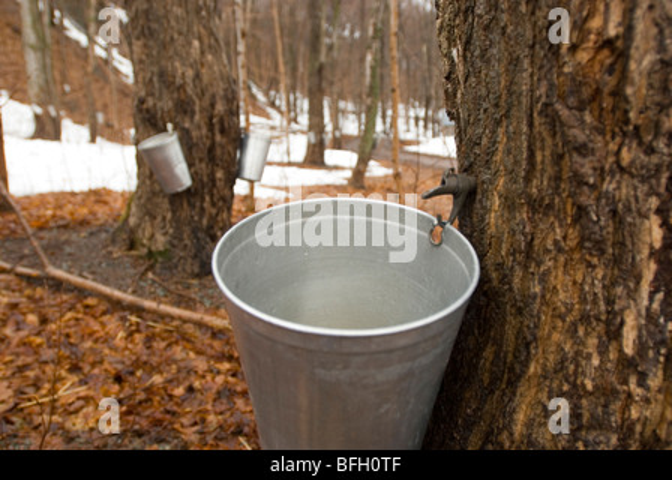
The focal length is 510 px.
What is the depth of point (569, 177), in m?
0.505
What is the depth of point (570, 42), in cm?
48.2
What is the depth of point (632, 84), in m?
0.460
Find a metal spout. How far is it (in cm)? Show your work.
Location: (453, 189)
Edges: (447, 222), (461, 174)
Span in pixels = √((461 - 447)² + (222 - 174)²) = 50 px
Actual span ≈ 5.8 cm
Depth = focal length · actual span / span in pixels = 510 · 5.8 / 50 = 59.2 cm
